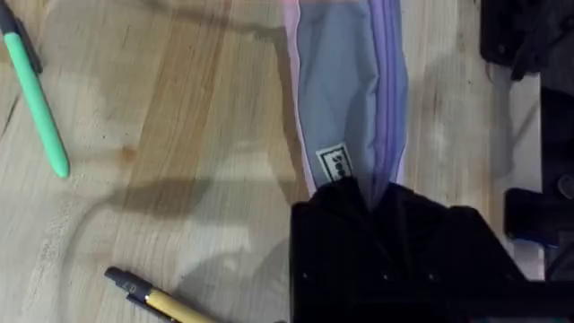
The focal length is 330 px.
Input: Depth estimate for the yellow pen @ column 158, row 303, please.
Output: 22.2 cm
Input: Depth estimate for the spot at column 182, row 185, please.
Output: 24.9 cm
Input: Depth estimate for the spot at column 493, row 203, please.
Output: 29.4 cm
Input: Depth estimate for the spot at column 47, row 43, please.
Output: 25.0 cm
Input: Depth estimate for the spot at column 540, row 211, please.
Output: 27.6 cm
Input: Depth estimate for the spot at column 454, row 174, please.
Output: 29.2 cm
